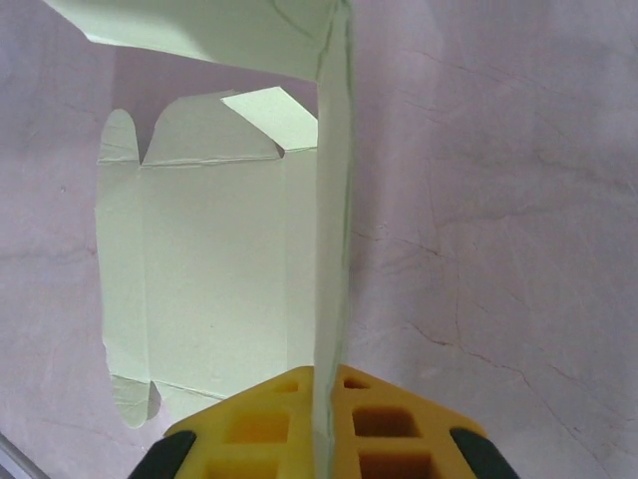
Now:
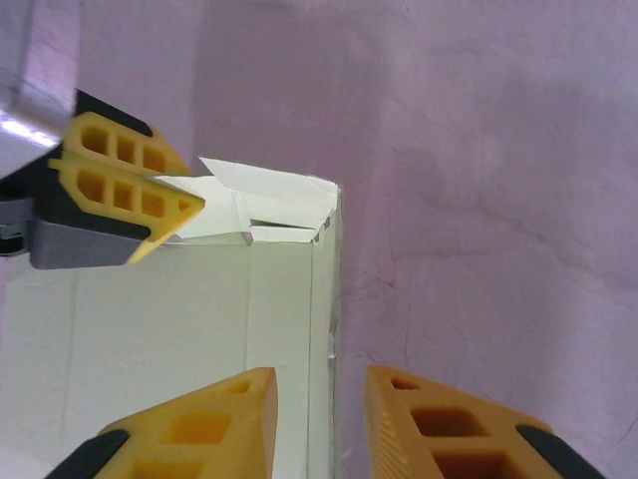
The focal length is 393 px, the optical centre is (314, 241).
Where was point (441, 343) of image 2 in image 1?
[497, 313]
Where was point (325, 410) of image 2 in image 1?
hidden
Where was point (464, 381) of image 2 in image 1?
[528, 354]
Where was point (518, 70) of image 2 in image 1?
out of view
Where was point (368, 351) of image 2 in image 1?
[415, 323]
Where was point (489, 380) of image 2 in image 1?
[560, 353]
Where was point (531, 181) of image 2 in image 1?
[603, 119]
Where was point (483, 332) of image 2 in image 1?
[549, 299]
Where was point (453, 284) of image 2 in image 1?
[508, 248]
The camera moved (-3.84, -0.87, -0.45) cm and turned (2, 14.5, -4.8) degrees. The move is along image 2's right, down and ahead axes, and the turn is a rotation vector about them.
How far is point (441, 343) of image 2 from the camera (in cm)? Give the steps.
Same point in image 1: (497, 313)
Lens distortion: small
With the camera's turn undone = (497, 313) rotated by (-2, -14.5, 4.8) degrees = (381, 331)
Shift in x = 381 - 441 = -60 px
Pixels from centre = 381 - 314 = 67 px
Depth = (focal length * move right - pixels from centre * move ahead) / shift = (393 * (-3.84) - 67 * (-0.45)) / (-60) = (-1509.12 - (-30.15)) / (-60) = -1478.97 / (-60) = 24.6 cm
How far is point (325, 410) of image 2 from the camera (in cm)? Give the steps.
Same point in image 1: hidden, so can't triangulate
Depth by eye ≈ 24.1 cm
